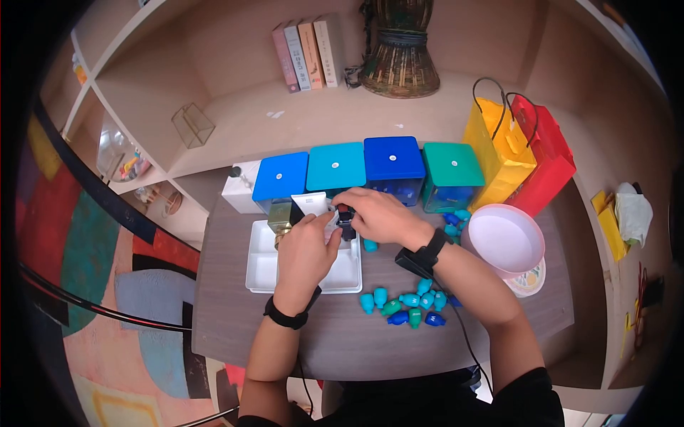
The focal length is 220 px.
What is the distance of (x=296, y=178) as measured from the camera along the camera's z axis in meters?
0.45

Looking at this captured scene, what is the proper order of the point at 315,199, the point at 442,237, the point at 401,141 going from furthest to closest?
the point at 401,141 → the point at 315,199 → the point at 442,237

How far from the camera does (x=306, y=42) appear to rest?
537 mm

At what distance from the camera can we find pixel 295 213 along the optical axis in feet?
1.41

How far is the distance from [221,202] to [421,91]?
74.0 cm

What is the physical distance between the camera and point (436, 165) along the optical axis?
1.386 ft

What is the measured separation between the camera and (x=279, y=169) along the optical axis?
465 mm

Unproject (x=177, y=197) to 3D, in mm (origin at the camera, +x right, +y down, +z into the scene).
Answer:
(-1369, -156, 1312)

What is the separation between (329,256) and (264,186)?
241 millimetres

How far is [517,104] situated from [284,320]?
63.7 cm

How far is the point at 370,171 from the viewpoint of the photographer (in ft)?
1.42

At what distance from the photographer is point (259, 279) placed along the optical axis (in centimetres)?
47.5

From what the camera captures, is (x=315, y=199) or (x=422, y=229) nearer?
(x=422, y=229)

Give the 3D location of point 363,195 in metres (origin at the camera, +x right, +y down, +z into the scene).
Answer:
(0.019, -0.036, 0.354)

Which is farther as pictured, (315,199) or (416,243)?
(315,199)

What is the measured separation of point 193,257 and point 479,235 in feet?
3.54

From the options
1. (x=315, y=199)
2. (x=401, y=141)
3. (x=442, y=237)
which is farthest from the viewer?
(x=401, y=141)

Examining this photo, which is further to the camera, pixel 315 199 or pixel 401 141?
pixel 401 141

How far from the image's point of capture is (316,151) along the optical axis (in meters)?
0.47

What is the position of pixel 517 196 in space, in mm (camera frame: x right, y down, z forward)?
(363, -47, 381)

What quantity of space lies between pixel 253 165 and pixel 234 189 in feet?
0.25

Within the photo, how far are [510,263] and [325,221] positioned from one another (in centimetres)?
41.8

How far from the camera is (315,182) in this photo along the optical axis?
1.434ft
